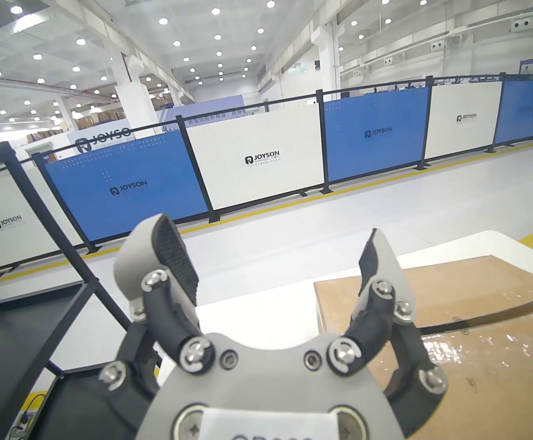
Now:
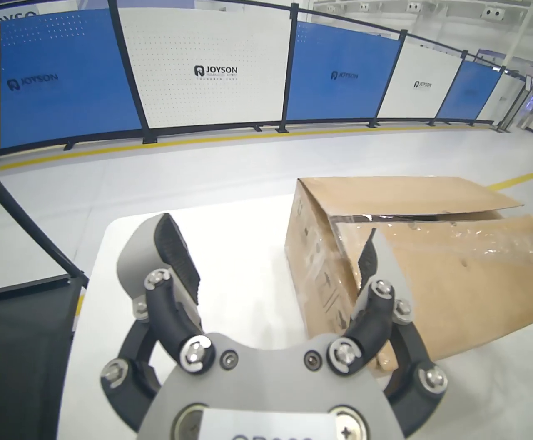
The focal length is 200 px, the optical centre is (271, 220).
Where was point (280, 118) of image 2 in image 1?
[322, 181]
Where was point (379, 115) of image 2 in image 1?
[426, 156]
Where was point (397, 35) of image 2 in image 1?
[423, 82]
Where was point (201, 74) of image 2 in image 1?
[251, 162]
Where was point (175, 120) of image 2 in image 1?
[233, 199]
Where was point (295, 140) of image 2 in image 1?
[340, 198]
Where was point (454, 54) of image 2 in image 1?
[491, 80]
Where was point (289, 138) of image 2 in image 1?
[334, 197]
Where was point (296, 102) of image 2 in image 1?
[335, 164]
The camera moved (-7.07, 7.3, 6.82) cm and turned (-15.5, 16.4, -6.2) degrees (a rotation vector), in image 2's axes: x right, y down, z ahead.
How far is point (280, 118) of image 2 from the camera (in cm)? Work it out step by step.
Match in image 1: (322, 181)
Lens distortion: small
With the camera's turn undone = (322, 181) rotated by (15.5, -16.4, 6.2) degrees = (273, 126)
Disparity in y = 126 - 118 = 8 px, too small to triangulate
Estimated depth ≈ 236.8 cm
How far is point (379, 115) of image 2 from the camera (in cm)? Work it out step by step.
Match in image 1: (426, 156)
Lens distortion: too large to triangulate
Estimated depth ≈ 281.1 cm
